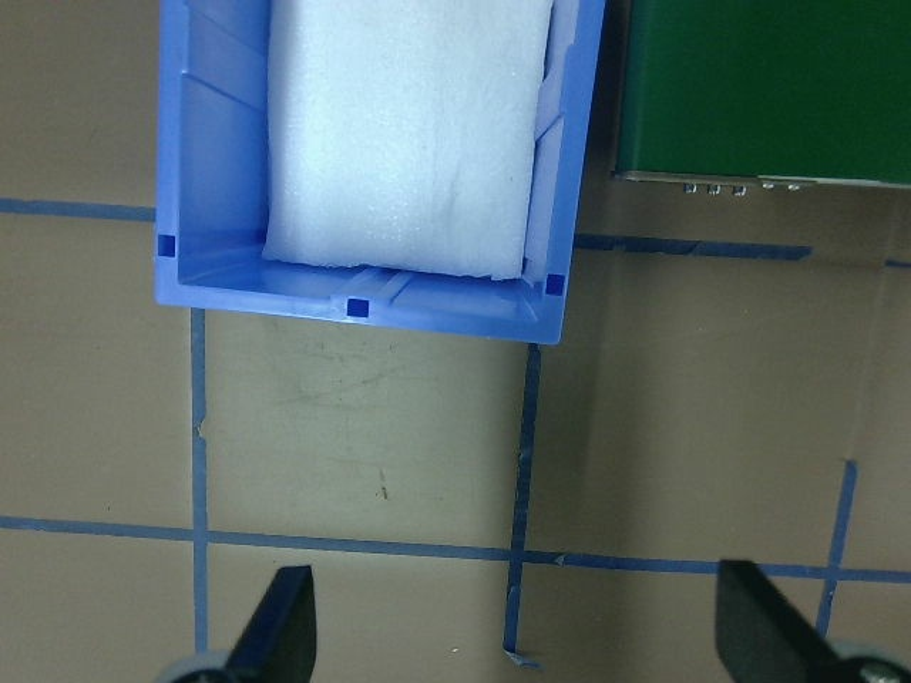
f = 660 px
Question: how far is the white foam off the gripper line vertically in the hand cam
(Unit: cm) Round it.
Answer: A correction of 18 centimeters up.

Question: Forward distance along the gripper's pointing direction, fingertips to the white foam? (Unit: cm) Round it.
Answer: 26 centimeters along the approach axis.

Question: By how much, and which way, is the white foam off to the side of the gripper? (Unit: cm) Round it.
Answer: Looks like 5 centimeters left.

